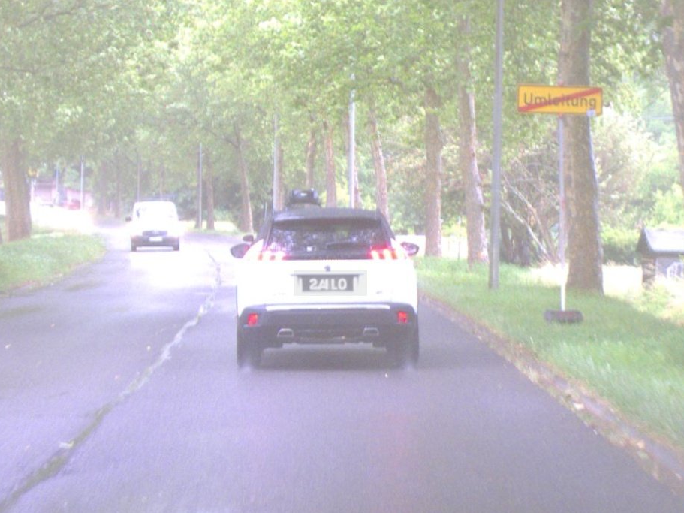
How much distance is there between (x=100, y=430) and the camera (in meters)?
18.1

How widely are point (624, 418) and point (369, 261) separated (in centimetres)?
555

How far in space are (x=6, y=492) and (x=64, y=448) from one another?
2.89 metres

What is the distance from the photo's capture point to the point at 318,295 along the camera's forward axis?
2369 centimetres

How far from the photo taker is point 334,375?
2381 cm

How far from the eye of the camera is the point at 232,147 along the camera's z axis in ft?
78.6

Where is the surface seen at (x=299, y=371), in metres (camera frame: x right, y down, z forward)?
(-0.39, 1.07, 24.15)

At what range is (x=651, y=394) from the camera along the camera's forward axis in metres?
18.2

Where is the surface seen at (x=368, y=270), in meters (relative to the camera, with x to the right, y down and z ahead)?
(0.24, 0.12, 23.67)

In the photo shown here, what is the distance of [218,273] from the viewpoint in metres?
23.8

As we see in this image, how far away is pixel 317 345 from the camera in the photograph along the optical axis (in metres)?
24.6

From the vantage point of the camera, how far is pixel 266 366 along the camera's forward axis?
23.8 m

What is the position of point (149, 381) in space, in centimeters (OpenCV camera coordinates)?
(-172, 111, 2307)

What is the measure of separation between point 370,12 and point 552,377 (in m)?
46.1

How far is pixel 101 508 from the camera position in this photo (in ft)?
43.7

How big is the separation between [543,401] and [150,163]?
544 cm

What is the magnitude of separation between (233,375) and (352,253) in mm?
1571

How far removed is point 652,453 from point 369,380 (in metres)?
7.02
